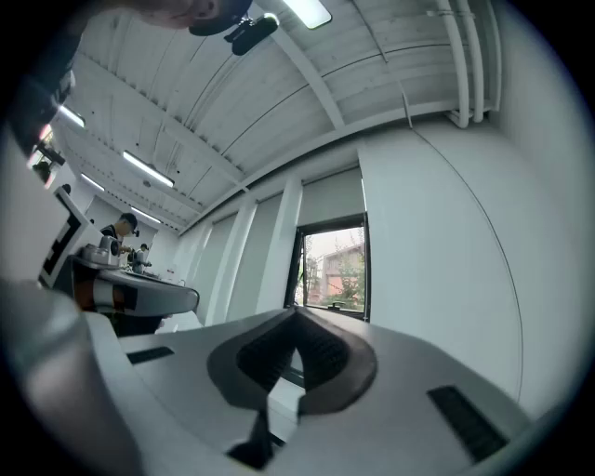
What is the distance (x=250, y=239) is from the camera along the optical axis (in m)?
1.925

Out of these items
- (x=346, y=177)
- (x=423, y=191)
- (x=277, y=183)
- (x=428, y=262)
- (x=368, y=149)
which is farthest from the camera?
(x=277, y=183)

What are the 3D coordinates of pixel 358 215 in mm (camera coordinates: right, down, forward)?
(505, -214, 1150)

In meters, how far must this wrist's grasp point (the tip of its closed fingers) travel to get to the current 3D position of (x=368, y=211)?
0.914

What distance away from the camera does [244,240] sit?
1951mm

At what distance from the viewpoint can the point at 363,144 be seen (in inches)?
45.48

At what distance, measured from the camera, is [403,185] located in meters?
0.786

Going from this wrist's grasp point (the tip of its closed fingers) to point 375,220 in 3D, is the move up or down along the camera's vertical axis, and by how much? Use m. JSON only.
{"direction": "up", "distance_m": 0.172}

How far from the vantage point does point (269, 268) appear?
1180 mm

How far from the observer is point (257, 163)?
1.916 metres

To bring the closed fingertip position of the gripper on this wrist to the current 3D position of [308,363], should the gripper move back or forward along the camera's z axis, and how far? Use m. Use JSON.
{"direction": "back", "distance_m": 0.023}

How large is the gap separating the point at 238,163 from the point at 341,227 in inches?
72.92

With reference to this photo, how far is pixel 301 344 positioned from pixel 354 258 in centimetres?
122.0

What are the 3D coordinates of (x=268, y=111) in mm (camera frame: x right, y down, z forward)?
(-351, -1429, 1210)

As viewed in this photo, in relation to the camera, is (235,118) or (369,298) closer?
(369,298)

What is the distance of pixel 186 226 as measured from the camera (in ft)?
13.377

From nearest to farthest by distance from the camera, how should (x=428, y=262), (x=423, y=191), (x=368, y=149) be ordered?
1. (x=428, y=262)
2. (x=423, y=191)
3. (x=368, y=149)

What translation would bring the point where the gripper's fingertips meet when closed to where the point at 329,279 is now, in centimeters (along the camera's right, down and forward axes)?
(29.0, 32.4, 119.0)

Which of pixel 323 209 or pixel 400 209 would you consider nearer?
pixel 400 209

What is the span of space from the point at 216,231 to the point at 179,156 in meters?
1.698

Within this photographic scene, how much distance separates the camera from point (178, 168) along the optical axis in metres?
2.011

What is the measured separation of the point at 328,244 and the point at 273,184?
1.160 m

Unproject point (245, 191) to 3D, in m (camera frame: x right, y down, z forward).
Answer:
(-0.914, -0.813, 2.220)

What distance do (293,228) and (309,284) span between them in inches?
24.06

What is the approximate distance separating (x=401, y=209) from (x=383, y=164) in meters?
0.470

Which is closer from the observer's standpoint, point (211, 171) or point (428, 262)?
point (428, 262)

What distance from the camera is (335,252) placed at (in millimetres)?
1331
